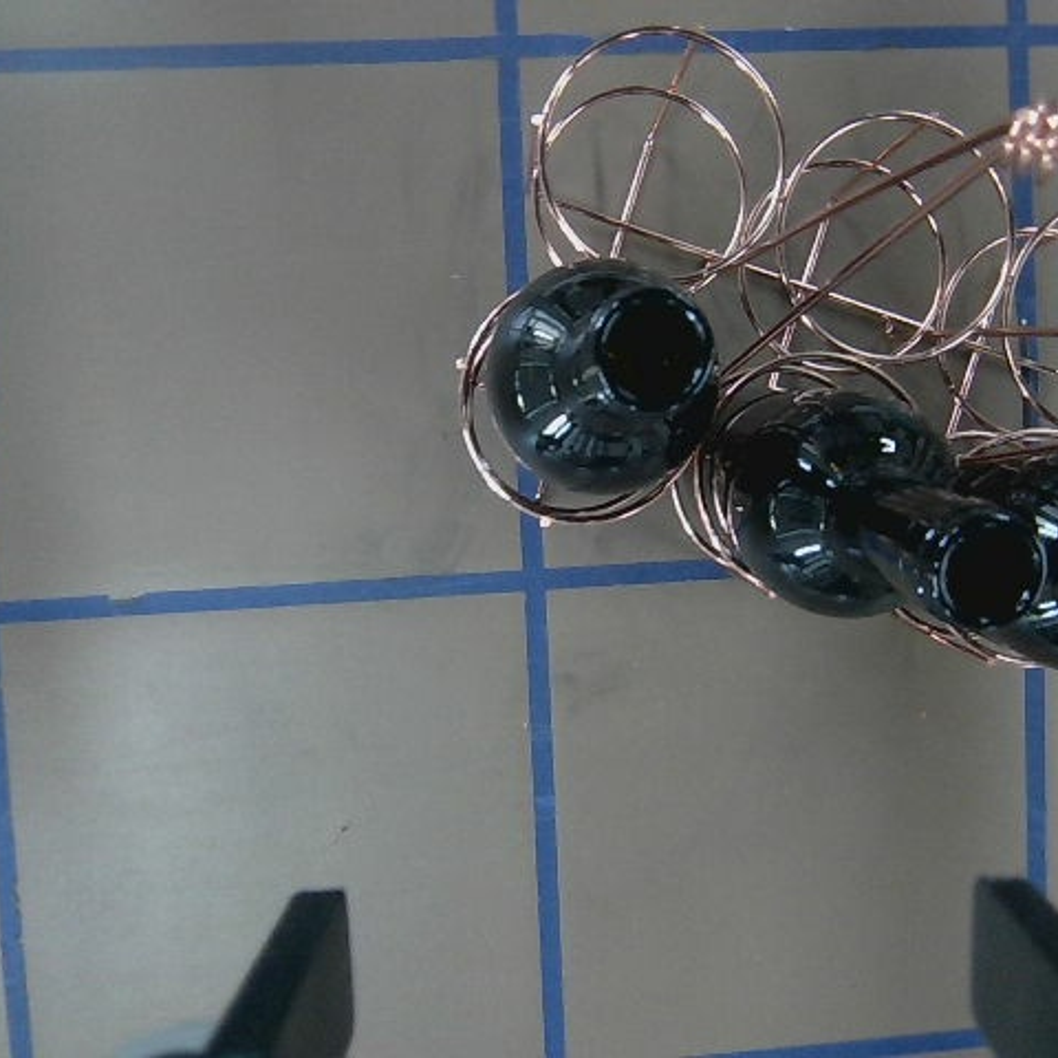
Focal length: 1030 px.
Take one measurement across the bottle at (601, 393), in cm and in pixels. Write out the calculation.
Physical span ≈ 6.8 cm
Opposite edges: (601, 261), (601, 492)
Apparent span = 492 − 261 = 231 px
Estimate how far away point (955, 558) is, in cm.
22.3
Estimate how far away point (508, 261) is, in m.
0.459
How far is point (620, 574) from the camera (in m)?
0.472
